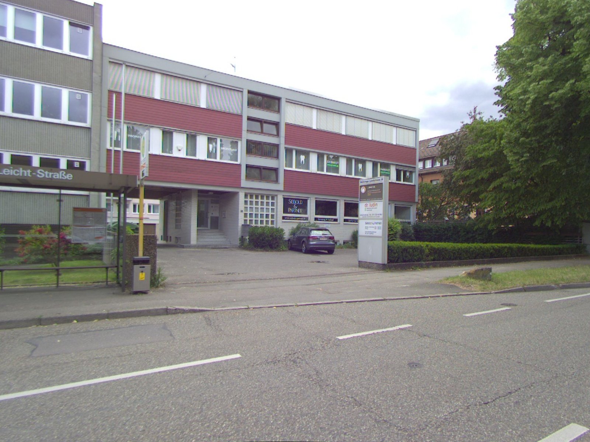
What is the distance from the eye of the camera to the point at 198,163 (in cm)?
2151

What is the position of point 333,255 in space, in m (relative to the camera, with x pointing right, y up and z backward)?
(1.93, -1.66, -18.12)

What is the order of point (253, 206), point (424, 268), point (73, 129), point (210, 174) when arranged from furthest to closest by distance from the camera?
point (253, 206), point (210, 174), point (73, 129), point (424, 268)

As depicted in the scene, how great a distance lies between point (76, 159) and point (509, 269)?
19.2 m

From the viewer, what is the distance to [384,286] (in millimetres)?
10008

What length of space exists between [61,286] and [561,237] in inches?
1009

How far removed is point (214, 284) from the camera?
9280mm

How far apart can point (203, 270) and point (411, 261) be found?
7493mm

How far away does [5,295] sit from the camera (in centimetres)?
746

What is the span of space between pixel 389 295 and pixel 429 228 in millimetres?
22631

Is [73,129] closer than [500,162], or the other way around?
[73,129]

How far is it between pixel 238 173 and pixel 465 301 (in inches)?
669

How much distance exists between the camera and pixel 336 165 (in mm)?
27225

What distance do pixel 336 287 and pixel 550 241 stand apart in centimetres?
1942

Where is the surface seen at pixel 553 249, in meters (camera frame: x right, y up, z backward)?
(14.22, -1.50, -20.36)

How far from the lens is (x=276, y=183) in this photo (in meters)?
24.2

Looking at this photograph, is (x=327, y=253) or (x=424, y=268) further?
(x=327, y=253)

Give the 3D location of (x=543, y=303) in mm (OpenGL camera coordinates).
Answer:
(5336, -1711, -7932)

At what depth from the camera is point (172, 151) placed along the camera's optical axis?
2082 cm

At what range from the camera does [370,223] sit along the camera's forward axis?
43.0ft

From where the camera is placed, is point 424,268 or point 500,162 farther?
point 500,162

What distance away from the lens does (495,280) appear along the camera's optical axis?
1030 cm

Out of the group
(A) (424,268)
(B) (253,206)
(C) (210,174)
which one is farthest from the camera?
(B) (253,206)
